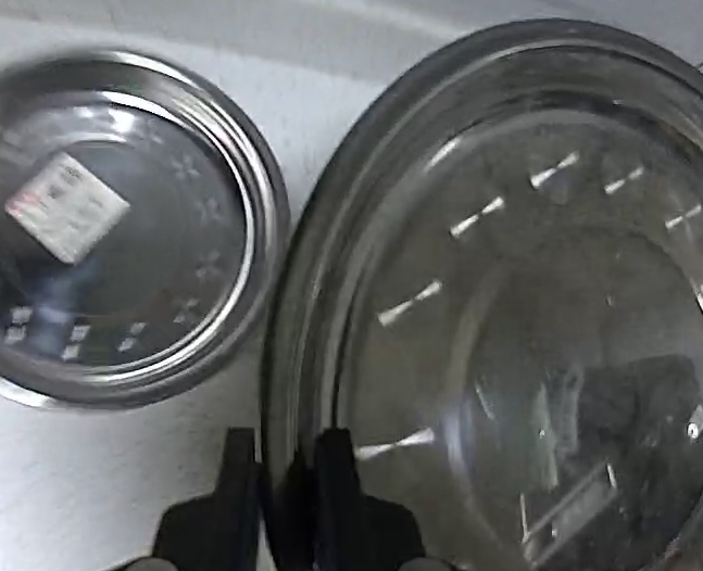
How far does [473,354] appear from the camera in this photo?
5.41 inches

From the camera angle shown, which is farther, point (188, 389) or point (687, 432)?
point (188, 389)

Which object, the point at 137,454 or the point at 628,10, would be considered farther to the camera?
the point at 628,10

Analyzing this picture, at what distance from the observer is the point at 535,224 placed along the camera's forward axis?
147 mm

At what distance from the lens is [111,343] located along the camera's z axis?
0.254 metres

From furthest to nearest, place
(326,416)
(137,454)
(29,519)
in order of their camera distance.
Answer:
(137,454) → (29,519) → (326,416)

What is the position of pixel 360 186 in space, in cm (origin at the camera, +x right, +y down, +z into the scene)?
(0.2, -1.8, 12.3)

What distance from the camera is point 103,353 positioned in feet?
0.826

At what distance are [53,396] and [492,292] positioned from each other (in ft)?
0.589

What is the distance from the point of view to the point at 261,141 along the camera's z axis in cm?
30.6

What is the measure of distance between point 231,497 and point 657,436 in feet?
0.357

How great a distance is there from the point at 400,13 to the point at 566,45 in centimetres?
19.1

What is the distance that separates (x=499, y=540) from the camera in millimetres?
133

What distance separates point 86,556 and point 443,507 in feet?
0.523

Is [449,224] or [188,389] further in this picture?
[188,389]

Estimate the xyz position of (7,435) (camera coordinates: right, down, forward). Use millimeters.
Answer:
(-130, 58, 226)

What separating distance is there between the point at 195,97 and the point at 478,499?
0.240 metres

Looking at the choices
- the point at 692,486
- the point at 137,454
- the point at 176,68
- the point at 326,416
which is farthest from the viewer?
the point at 176,68

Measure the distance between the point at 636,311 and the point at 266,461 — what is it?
97 millimetres

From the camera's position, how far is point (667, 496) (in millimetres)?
151

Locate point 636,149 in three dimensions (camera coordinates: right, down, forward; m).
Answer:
(0.074, -0.034, 0.159)

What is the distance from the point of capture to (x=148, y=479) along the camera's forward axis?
242 mm

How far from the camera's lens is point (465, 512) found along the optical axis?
0.131 m
